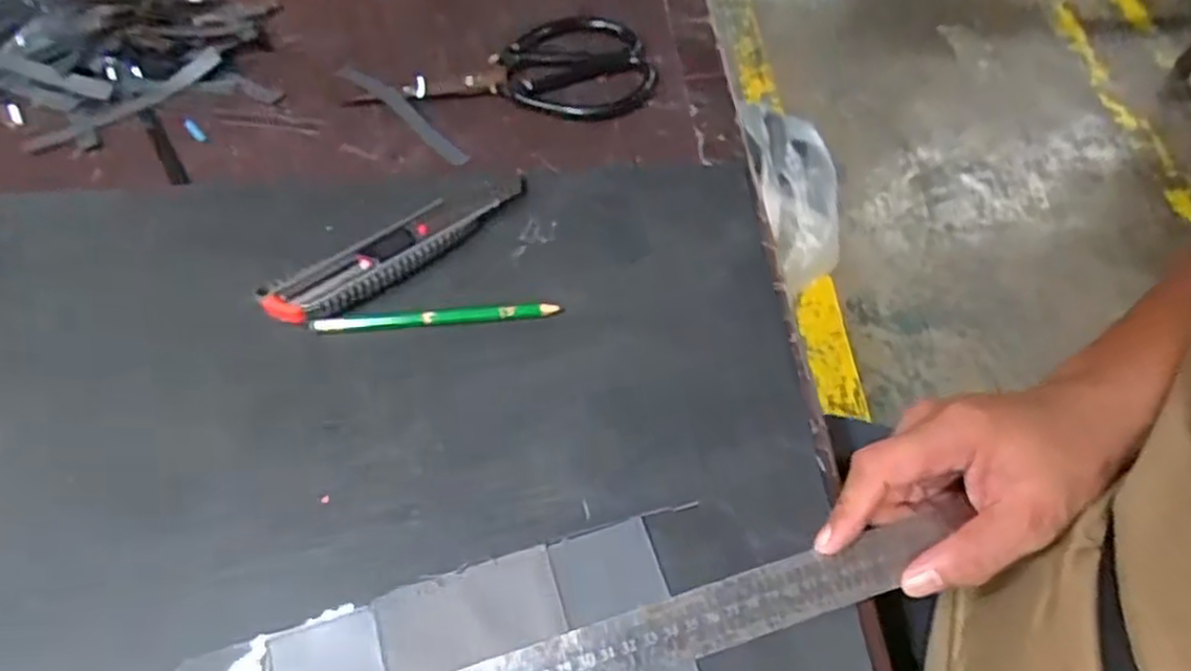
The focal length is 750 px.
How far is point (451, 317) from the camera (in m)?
0.420
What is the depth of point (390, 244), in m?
0.437
